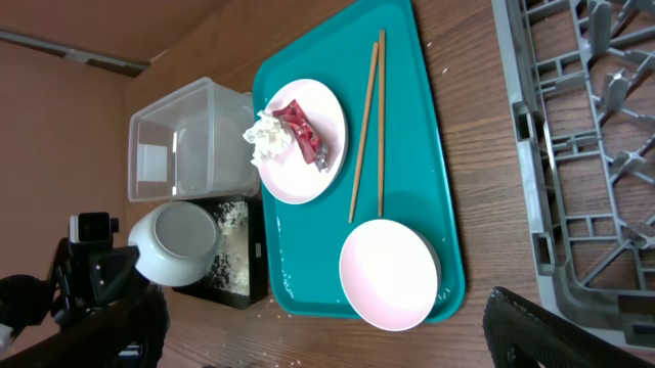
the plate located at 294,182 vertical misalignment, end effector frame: 14.3 cm down
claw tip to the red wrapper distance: 43.4 cm
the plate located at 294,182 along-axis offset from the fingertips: 39.6 cm
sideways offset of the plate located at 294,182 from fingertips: 5.0 cm to the left
